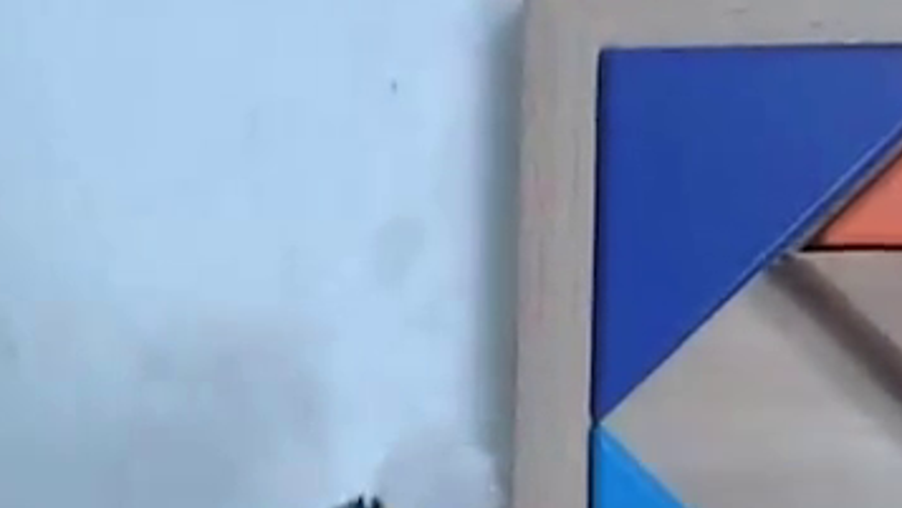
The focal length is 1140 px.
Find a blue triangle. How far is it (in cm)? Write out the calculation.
Pixel: (728, 145)
Opposite edges: (627, 48), (798, 241)
Size in the image = √((798 - 627)² + (241 - 48)²) = 258 px
True size ≈ 3.3 cm
Distance from the camera = focal length · true size / size in the image = 1140 · 3.3 / 258 = 14.6 cm
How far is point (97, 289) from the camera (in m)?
0.162
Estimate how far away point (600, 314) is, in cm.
14.7
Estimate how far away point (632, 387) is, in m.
0.149
